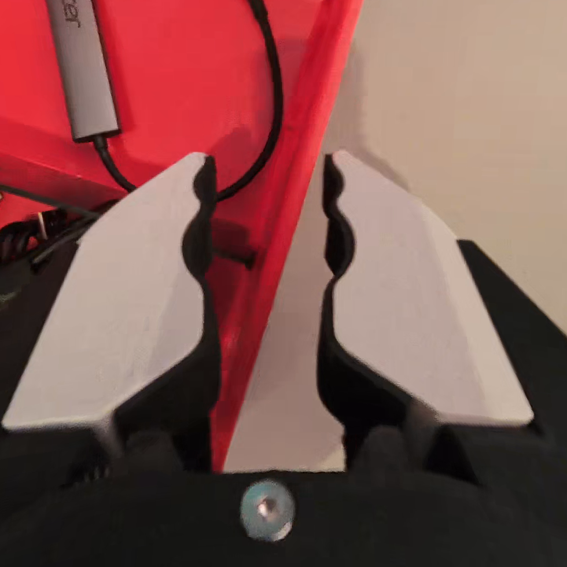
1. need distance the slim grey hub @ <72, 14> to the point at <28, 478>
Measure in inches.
The distance is about 7.8 inches.
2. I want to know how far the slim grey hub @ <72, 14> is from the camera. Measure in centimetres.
Looks like 18.3 centimetres.
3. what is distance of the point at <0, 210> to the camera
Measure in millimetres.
Its depth is about 218 millimetres.
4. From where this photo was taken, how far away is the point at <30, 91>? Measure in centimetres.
The depth is 20.4 centimetres.
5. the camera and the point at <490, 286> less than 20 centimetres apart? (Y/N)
Y
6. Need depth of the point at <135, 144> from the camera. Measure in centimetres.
Its depth is about 20.8 centimetres.
